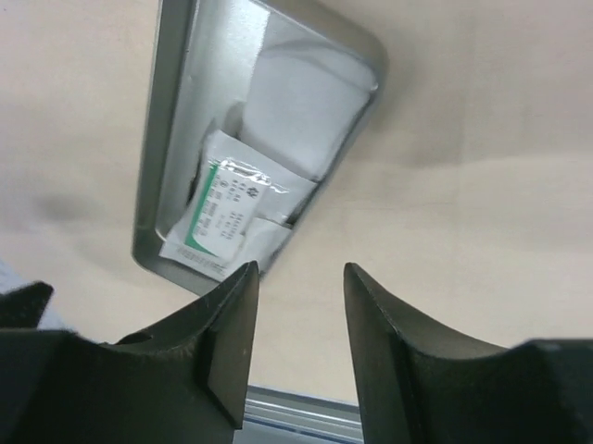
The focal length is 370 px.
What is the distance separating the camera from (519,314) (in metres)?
0.219

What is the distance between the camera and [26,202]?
29.6 cm

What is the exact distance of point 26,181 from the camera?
0.277 metres

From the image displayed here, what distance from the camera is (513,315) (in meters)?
0.221

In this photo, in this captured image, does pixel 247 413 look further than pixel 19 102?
Yes

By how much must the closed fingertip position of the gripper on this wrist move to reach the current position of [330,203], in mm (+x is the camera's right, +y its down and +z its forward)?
(16, -32, 54)

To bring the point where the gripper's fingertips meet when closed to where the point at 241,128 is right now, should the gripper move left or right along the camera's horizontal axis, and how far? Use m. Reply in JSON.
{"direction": "left", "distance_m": 0.031}

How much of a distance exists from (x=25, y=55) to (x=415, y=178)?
0.721 ft

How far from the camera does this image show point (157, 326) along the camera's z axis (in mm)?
84

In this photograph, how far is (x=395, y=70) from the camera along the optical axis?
5.88 inches

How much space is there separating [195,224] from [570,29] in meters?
0.198

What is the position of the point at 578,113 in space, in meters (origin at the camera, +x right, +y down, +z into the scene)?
(0.107, -0.045, 0.140)

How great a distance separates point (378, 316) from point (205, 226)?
15.6cm

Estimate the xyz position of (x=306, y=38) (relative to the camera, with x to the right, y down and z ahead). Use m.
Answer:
(0.001, -0.079, 0.151)

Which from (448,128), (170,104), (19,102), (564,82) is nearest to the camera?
(564,82)

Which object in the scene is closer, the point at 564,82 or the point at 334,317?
the point at 564,82

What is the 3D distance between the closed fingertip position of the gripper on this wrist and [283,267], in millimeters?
106

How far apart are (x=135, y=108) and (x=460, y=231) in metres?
0.188

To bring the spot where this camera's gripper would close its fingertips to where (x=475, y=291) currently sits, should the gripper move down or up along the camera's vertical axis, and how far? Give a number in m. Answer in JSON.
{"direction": "down", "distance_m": 0.020}

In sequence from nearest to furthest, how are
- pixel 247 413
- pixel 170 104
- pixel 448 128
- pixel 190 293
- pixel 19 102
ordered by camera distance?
pixel 448 128, pixel 170 104, pixel 19 102, pixel 190 293, pixel 247 413

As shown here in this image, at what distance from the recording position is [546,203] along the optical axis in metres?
0.167

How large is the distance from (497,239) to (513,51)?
0.303 feet

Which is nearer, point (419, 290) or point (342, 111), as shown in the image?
point (342, 111)

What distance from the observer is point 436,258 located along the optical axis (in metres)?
0.208

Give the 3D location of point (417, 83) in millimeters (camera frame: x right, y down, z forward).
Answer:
(47, -60, 150)

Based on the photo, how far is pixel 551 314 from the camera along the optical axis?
21.1cm

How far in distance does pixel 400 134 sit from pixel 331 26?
2.16 inches
